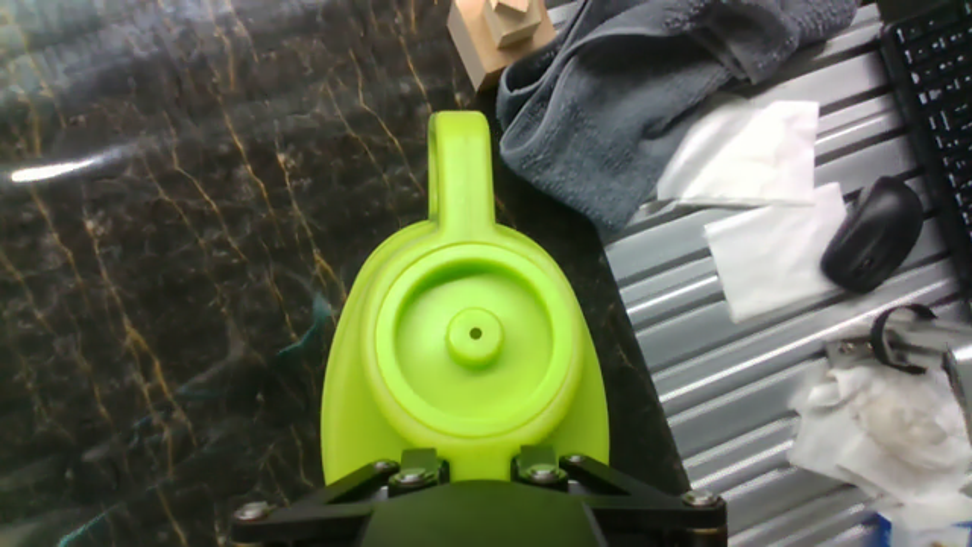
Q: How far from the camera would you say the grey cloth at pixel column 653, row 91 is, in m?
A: 0.532 meters
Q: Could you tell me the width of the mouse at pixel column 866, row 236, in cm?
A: 5.9 centimeters
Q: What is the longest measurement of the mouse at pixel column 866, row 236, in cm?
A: 10.4 centimeters
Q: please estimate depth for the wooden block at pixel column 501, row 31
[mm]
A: 471 millimeters
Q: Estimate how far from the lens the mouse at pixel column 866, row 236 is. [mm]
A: 578 millimeters
